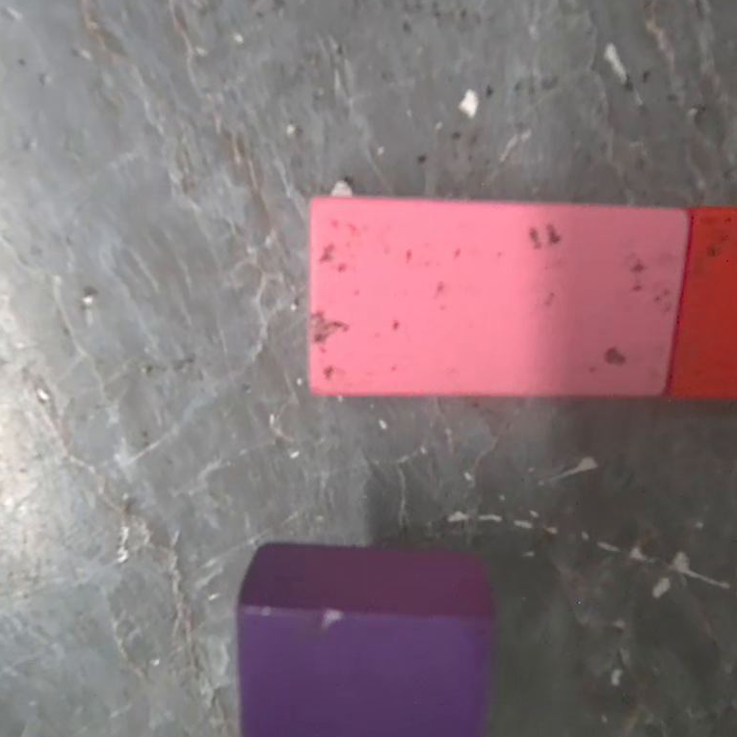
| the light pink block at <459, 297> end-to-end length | 60 millimetres |
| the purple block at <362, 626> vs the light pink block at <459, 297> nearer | the purple block |
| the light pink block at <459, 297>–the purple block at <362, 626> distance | 51 millimetres |
